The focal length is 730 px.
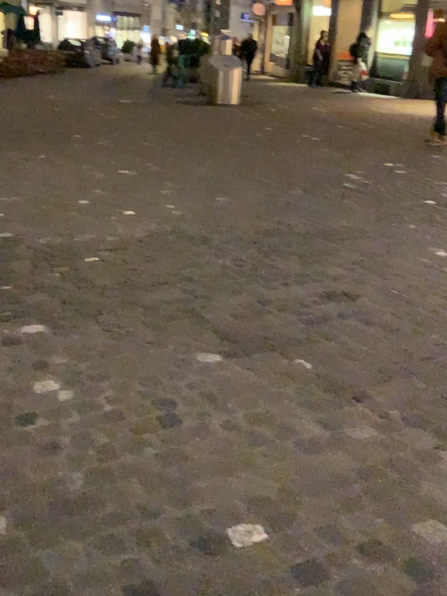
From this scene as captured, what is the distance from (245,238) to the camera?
4.56 metres

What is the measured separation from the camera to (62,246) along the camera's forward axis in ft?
14.3

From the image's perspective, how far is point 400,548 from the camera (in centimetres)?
194

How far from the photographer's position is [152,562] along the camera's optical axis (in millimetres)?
1861

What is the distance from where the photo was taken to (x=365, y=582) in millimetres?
1827

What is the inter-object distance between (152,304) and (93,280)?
0.47 meters

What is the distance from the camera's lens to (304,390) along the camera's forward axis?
2.74 m

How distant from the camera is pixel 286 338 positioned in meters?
3.16

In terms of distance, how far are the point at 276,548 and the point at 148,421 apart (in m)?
0.72

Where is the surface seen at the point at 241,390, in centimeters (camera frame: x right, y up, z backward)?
(7, -34, -272)

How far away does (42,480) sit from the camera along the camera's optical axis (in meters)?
2.16

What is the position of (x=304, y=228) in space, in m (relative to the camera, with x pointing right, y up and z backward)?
(0.53, 0.46, -4.82)

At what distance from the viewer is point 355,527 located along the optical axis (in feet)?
6.61

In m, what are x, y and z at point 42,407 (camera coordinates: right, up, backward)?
(-0.63, -0.38, -2.55)

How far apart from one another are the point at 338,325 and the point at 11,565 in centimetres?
189
